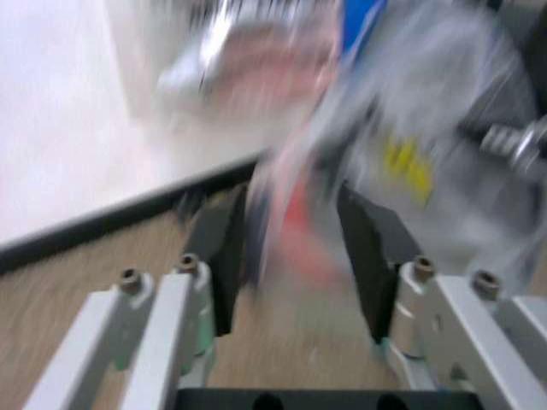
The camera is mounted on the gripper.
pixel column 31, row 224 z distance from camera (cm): 42.6
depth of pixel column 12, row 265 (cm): 44.9
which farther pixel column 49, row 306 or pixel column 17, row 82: pixel column 49, row 306
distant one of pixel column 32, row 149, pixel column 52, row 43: pixel column 32, row 149
